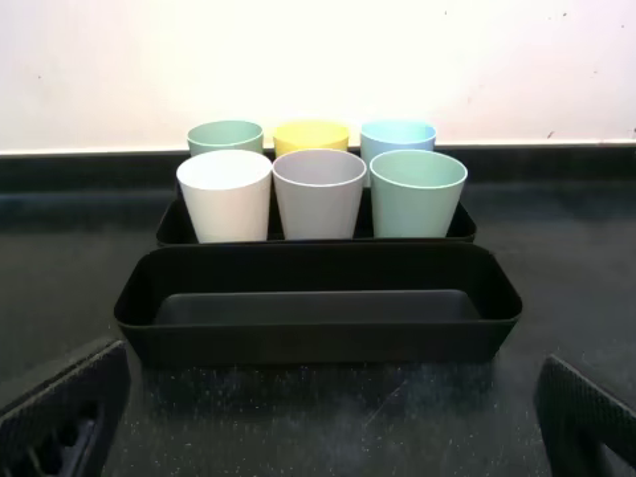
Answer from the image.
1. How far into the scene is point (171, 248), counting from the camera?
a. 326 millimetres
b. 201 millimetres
a
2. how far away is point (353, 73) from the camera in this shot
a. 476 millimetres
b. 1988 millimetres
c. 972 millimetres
a
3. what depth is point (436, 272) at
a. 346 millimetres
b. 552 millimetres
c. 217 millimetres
a
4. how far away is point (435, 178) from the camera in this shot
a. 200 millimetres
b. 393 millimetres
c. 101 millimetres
b
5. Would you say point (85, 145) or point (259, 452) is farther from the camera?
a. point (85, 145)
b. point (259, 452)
a
